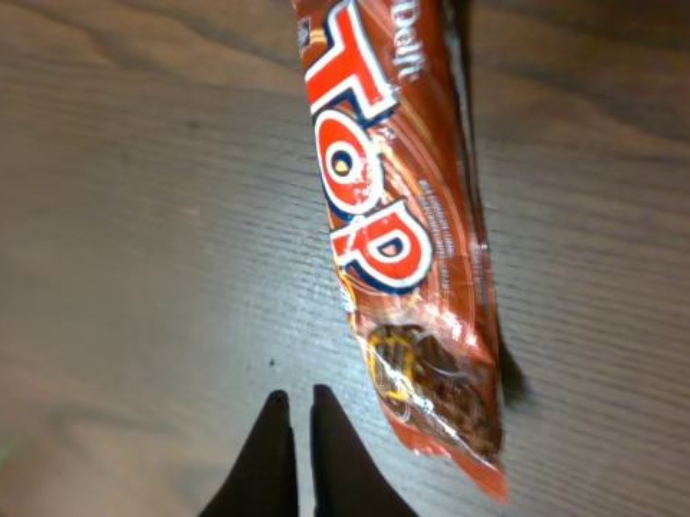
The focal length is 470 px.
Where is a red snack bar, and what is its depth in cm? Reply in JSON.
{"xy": [380, 50], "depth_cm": 12.5}
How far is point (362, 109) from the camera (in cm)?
13.2
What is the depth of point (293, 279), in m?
0.188
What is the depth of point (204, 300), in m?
0.210
